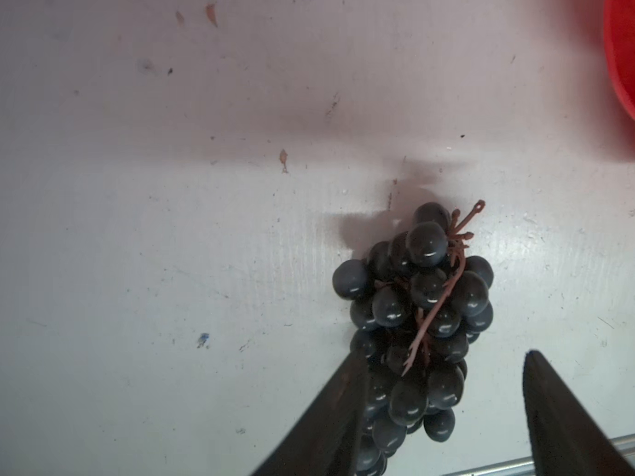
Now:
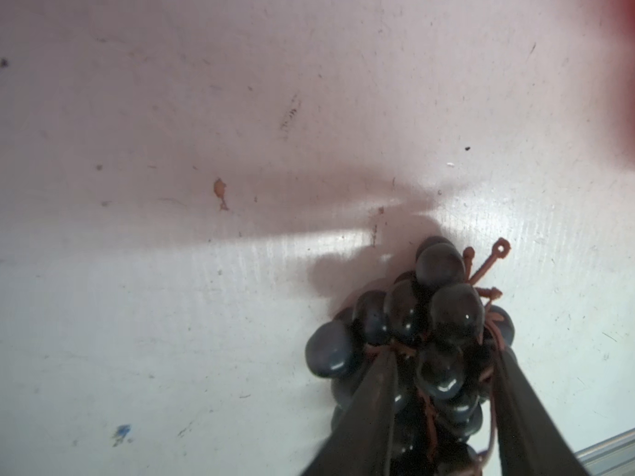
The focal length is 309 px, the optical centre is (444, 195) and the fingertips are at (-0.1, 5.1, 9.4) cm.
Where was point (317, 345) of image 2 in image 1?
[341, 272]
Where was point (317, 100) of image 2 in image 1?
[351, 96]
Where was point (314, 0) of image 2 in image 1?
[351, 28]
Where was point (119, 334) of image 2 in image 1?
[210, 259]
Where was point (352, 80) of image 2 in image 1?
[376, 82]
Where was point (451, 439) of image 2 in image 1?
[441, 358]
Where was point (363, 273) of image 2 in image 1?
[379, 232]
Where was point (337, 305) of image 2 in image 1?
[359, 255]
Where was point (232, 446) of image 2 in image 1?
[275, 367]
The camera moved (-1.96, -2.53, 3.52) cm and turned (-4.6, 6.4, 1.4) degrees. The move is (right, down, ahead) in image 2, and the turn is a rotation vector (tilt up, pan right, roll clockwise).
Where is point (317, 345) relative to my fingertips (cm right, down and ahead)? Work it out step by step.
In image 1: (341, 272)
Lens distortion: small
Corrected for the turn = (341, 272) rotated by (4.6, -6.4, -1.4) degrees = (305, 252)
Shift in y = 252 - 345 = -93 px
Pixels from centre = 252 - 195 = 57 px
Depth = (focal length × move down - pixels from centre × move ahead) / shift = (309 × (-2.53) - 57 × 3.52) / (-93) = (-781.77 - 200.64) / (-93) = -982.41 / (-93) = 10.6 cm
Right of the camera ≈ -4.4 cm
Down from the camera ≈ 4.8 cm
Offset = (right, down, depth) - fingertips = (-4.4, 4.8, 10.6) - (-0.1, 5.1, 9.4) = (-4.3, -0.3, 1.2) cm
Would closing now pinch that exact spot? maybe
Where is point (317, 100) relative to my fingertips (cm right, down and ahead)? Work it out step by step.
In image 1: (351, 96)
Lens distortion: small, but non-square pixels can throw off triangulation
Estimated depth ≈ 10.7 cm
Right of the camera ≈ -4.4 cm
Down from the camera ≈ -3.1 cm
Offset = (right, down, depth) - fingertips = (-4.4, -3.1, 10.7) - (-0.1, 5.1, 9.4) = (-4.3, -8.2, 1.3) cm
Would closing now pinch that exact spot? no
